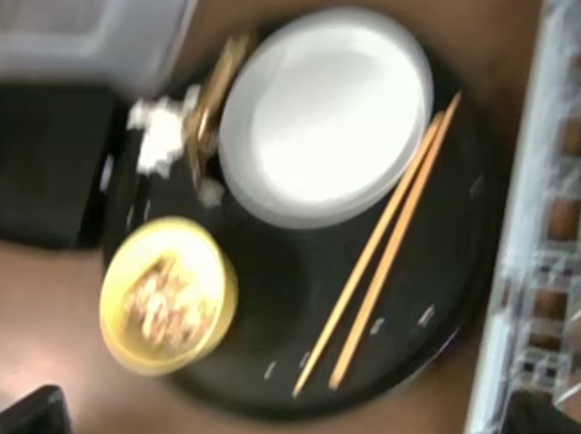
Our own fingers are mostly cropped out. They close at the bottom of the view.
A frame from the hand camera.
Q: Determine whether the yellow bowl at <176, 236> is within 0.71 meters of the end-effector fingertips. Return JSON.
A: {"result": true}
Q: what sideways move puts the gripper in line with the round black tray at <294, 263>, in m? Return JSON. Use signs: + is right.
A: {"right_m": 0.013}
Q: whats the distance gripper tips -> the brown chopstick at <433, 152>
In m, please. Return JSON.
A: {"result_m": 0.391}
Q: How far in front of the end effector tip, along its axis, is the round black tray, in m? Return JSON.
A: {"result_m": 0.351}
